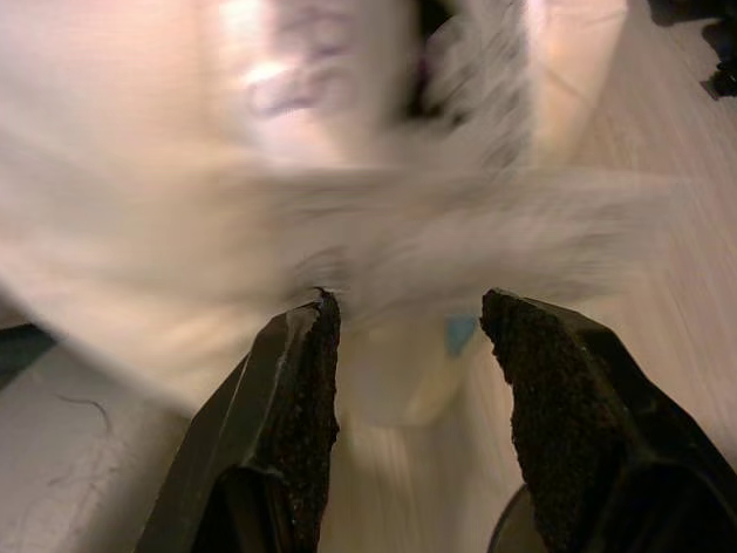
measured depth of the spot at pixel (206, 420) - 0.064 meters.
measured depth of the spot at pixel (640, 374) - 0.071 meters.
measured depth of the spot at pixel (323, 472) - 0.085 meters.
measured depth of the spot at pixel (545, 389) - 0.077 meters.
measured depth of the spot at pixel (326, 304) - 0.095 meters.
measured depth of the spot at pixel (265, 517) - 0.062 meters.
